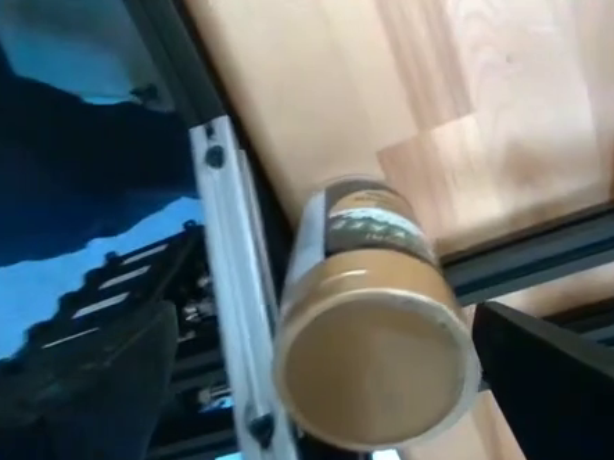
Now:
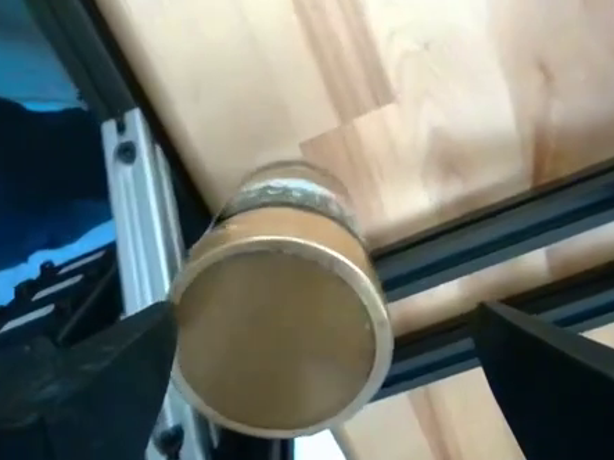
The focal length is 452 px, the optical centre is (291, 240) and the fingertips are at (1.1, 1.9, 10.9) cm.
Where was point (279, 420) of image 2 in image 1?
[361, 435]
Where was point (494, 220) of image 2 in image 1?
[567, 232]
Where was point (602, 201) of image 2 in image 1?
out of view
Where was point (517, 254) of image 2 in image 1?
[588, 266]
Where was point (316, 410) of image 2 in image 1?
[400, 429]
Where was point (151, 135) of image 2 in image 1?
[237, 140]
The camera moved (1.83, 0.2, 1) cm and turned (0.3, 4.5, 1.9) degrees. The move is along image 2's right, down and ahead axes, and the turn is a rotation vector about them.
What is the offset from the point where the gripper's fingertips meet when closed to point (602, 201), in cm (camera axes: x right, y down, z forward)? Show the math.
Same point in image 1: out of view, so can't triangulate
Estimated depth ≈ 19.8 cm
Right of the camera ≈ 13.8 cm
Down from the camera ≈ -1.7 cm
From the fingertips = (right, down, depth) - fingertips = (13.8, -1.7, 19.8) - (1.1, 1.9, 10.9) = (12.7, -3.6, 8.9) cm
Between the fingers? no
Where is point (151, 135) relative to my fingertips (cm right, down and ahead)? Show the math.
Same point in image 1: (237, 140)
Lens distortion: small
Without the rotation = (237, 140) rotated by (-0.3, -4.5, -1.9) degrees = (197, 144)
Shift in x = 197 - 151 = 46 px
Pixels from centre = 197 - 291 = -94 px
Depth = (focal length * move right - pixels from centre * move ahead) / shift = (452 * 1.83 - (-94) * 1) / 46 = (827.16 - (-94)) / 46 = 921.16 / 46 = 20.0 cm
Right of the camera = (x - centre x) * depth / focal length = (151 - 291) * 20.0 / 452 = -6.2 cm
Down from the camera = (y - centre y) * depth / focal length = (135 - 240) * 20.0 / 452 = -4.6 cm
From the fingertips = (right, down, depth) - fingertips = (-6.2, -4.6, 20.0) - (1.1, 1.9, 10.9) = (-7.3, -6.5, 9.1) cm
Between the fingers? no
